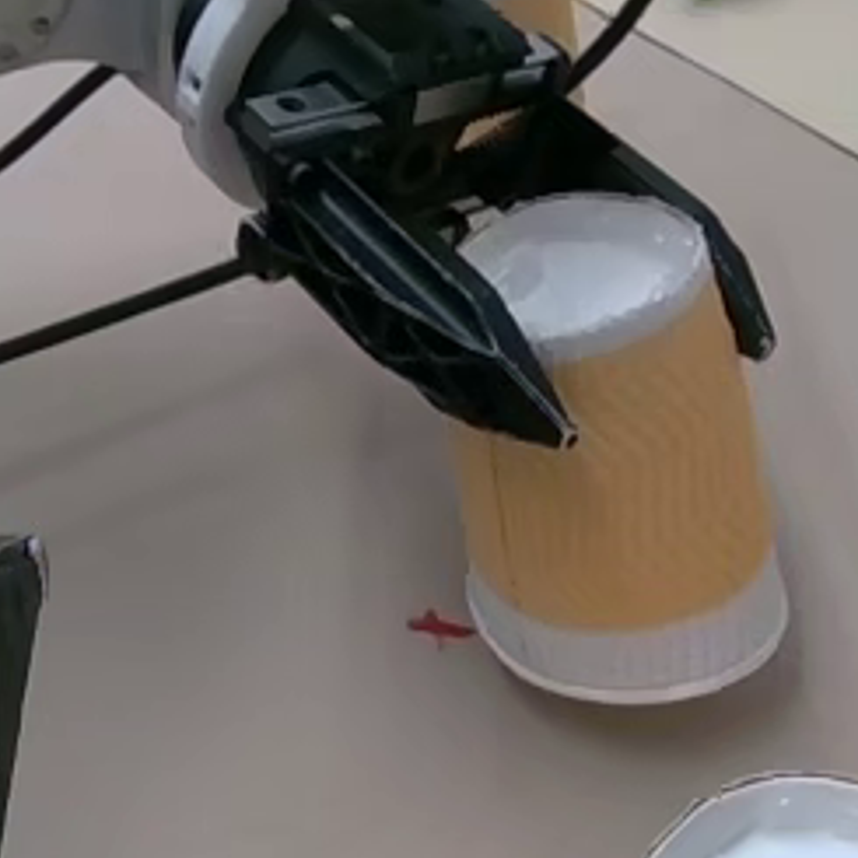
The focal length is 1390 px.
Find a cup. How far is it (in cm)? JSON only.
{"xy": [621, 586], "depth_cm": 29.2}
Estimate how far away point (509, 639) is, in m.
0.311
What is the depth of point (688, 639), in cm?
29.7
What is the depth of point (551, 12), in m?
0.395
